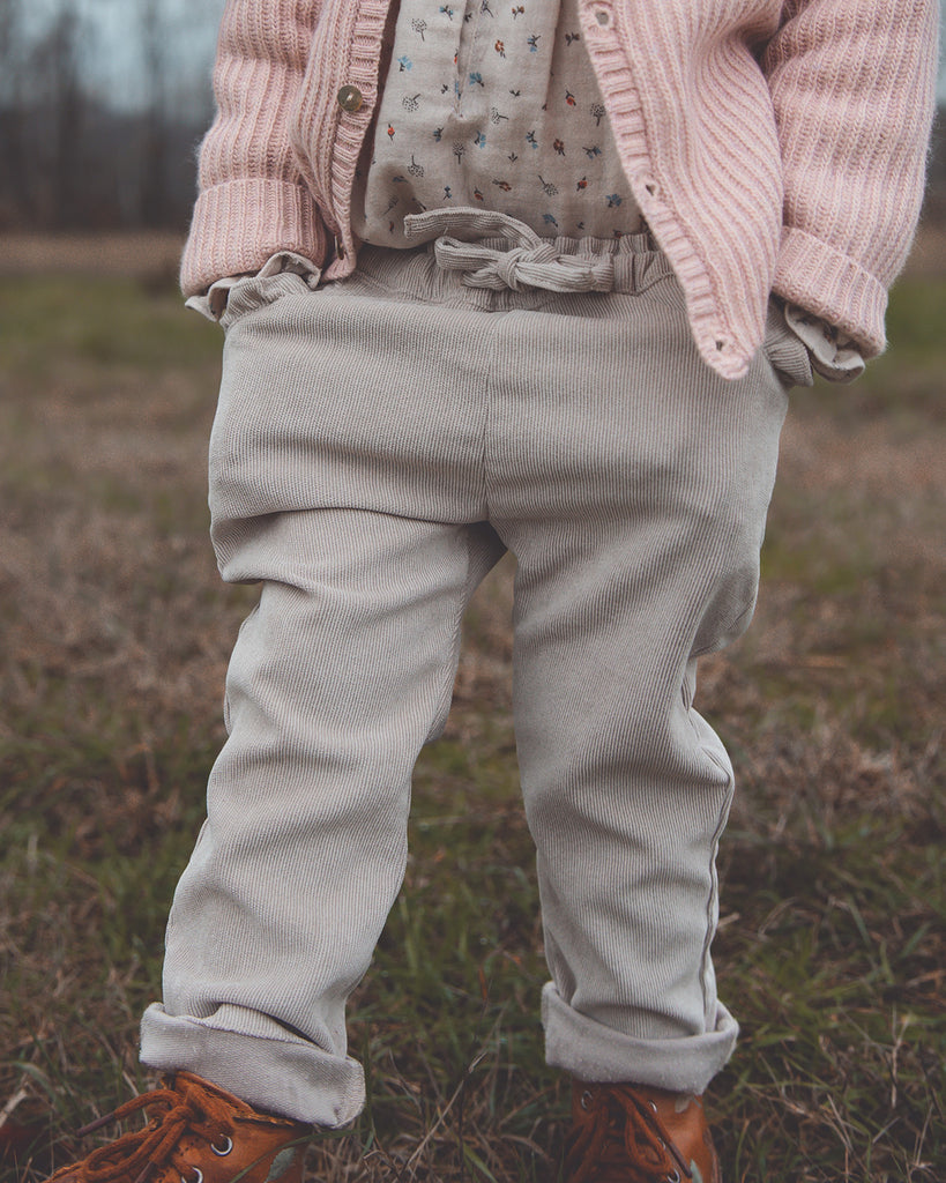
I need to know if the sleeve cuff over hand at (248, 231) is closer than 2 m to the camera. yes
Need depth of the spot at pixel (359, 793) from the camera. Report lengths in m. approximately 0.865 m
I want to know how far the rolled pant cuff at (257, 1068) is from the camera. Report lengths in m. approximately 0.842 m
